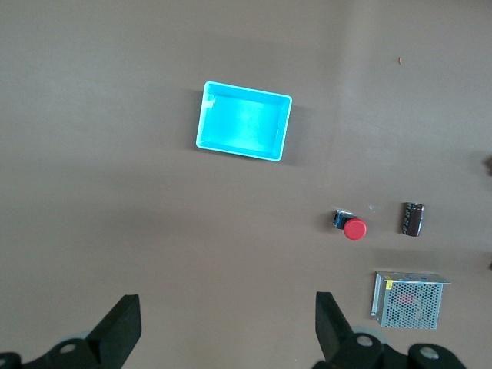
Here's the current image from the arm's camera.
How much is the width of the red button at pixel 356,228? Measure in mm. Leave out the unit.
38
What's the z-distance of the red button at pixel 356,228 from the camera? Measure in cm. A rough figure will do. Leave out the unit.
51
